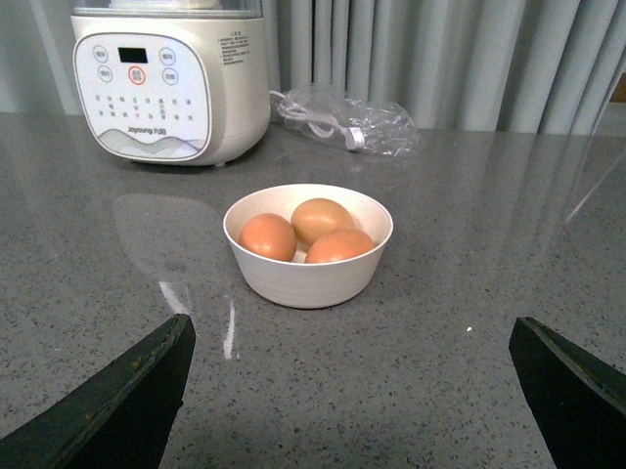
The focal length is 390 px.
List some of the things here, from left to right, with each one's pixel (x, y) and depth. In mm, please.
white electric cooker: [180, 82]; 403 mm
brown egg: [270, 235]; 269 mm
white bowl: [295, 284]; 242 mm
brown egg: [312, 219]; 293 mm
clear plastic bag: [324, 114]; 617 mm
brown egg: [336, 245]; 253 mm
white power cord: [354, 137]; 544 mm

